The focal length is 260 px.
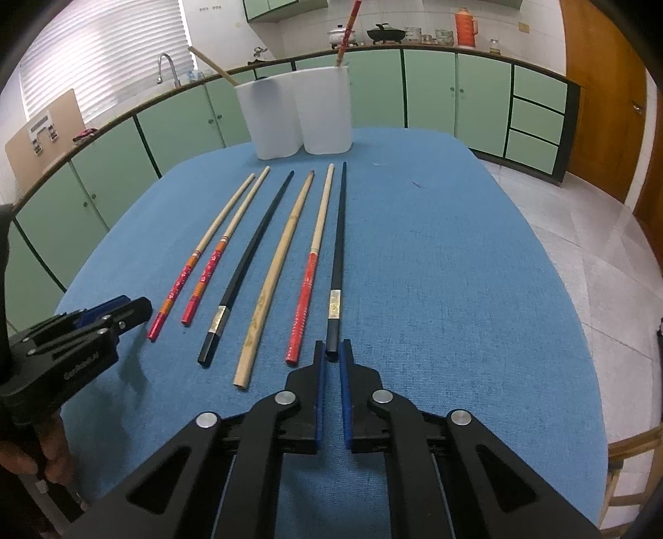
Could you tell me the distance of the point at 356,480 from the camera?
0.084m

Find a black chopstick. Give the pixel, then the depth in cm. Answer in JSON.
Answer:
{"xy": [339, 248], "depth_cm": 17.9}

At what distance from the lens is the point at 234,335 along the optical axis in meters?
0.143

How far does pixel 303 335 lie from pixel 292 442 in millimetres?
79

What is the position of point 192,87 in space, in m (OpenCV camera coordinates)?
(-0.842, -1.175, 1.022)

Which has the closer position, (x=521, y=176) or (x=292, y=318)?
(x=292, y=318)

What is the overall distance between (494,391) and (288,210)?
8.42 inches

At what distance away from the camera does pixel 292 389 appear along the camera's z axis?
0.277ft

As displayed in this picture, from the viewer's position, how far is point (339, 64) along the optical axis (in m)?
0.214

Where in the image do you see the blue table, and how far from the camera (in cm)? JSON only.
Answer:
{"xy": [435, 270], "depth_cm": 15.6}

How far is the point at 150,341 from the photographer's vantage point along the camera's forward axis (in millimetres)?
146

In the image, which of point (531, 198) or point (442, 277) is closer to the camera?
point (442, 277)

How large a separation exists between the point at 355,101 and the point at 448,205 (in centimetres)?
192.7

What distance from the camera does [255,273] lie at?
0.176m

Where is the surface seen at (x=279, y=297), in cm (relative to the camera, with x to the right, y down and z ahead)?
(-3.3, 1.0, 15.8)

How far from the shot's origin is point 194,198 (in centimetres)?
29.5

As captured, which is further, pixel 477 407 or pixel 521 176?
pixel 521 176

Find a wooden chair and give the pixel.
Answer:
(625,447)

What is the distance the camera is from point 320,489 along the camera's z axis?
0.083 metres

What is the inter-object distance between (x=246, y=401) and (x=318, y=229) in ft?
0.432
